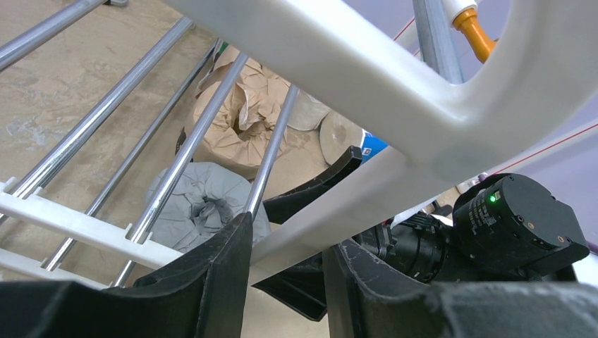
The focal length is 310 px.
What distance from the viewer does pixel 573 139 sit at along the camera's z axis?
0.685 m

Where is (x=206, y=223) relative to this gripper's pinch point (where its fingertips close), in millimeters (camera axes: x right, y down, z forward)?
(-71, 19, 98)

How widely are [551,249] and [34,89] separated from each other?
0.526 m

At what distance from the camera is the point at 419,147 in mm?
66

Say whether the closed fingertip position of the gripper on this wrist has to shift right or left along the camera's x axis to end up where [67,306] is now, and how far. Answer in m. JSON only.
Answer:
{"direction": "left", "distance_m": 0.020}

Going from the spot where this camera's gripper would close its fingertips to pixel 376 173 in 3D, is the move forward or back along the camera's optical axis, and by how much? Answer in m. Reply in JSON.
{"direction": "back", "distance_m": 0.067}

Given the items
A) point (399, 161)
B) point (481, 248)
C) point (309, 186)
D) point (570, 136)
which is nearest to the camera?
point (399, 161)

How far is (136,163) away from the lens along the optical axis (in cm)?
38.0

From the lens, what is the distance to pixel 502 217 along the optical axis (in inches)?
8.02

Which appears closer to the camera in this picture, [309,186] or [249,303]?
[309,186]

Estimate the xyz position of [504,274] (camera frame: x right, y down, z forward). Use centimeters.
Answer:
(15.4, 8.0, 23.0)

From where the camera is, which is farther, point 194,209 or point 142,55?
point 142,55

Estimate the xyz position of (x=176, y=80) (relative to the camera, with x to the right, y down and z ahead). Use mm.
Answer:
(-197, -140, 472)

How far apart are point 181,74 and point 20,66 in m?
0.191

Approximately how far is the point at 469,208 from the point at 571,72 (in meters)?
0.209

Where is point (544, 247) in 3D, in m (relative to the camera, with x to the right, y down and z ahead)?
(0.157, 0.050, 0.196)

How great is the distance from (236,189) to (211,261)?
0.188 metres

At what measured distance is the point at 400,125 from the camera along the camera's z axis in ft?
0.207

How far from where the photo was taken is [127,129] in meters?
0.393

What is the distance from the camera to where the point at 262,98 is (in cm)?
33.1

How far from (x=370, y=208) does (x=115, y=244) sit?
14.1cm

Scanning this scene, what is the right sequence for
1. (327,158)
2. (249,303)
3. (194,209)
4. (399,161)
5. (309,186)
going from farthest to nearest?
(327,158) → (249,303) → (309,186) → (194,209) → (399,161)

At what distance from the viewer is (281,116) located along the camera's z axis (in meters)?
0.277

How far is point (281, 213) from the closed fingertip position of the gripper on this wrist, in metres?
0.144

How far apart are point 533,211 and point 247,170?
0.758 ft

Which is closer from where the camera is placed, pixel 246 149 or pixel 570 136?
pixel 246 149

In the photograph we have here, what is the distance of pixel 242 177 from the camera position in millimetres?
282
